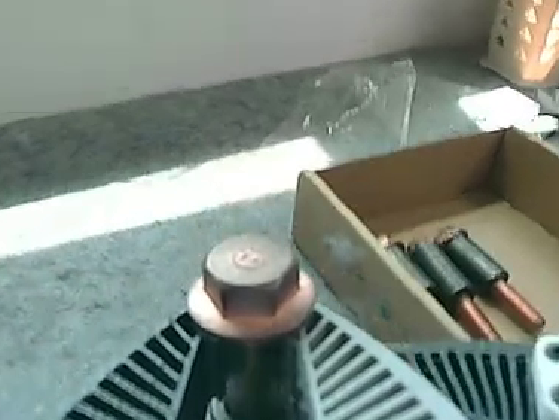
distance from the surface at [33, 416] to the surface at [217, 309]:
20.5 centimetres
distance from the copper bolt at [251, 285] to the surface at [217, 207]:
30.6 centimetres
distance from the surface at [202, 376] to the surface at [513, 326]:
25.8 centimetres
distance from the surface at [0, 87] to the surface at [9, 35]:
3.8 centimetres
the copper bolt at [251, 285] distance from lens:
10.7 centimetres
